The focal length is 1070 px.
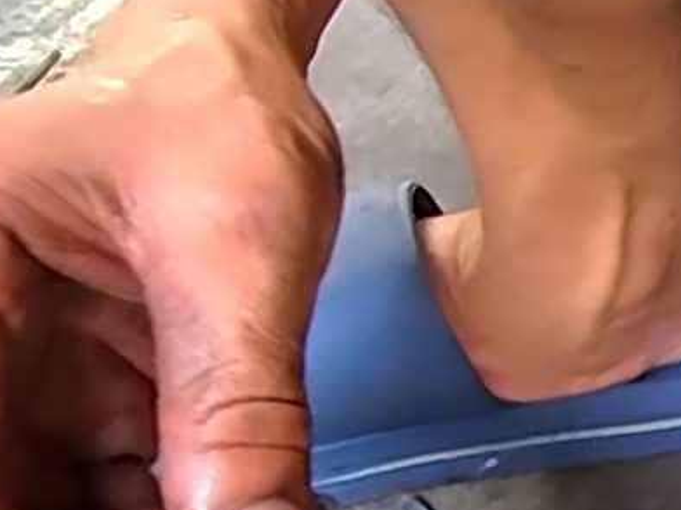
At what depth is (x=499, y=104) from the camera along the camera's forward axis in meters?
0.311

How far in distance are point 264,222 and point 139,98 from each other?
0.035 m

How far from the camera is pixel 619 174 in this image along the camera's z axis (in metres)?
0.335

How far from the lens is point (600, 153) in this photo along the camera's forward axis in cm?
32.2

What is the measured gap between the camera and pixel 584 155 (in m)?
0.323

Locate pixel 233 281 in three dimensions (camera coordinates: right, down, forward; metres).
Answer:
(-0.017, 0.004, 0.168)

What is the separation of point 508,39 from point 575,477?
0.195 metres

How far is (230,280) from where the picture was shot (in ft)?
0.550

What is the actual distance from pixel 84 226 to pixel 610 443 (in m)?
0.293

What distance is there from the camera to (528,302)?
36.4 cm

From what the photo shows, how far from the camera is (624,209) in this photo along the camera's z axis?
345 millimetres

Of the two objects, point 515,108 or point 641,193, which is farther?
point 641,193

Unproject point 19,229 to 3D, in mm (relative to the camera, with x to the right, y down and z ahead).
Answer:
(-48, -4, 163)

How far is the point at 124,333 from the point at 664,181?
0.685ft

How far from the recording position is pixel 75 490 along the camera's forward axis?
0.636 ft

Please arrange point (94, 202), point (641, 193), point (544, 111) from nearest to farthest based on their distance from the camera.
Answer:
point (94, 202), point (544, 111), point (641, 193)

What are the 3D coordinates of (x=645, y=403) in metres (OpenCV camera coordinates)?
(0.118, 0.057, 0.414)

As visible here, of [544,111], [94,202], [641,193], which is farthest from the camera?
[641,193]

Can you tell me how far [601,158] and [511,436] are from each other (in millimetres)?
126

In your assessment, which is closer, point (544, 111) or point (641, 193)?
point (544, 111)

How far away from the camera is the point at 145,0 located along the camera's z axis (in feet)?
0.736
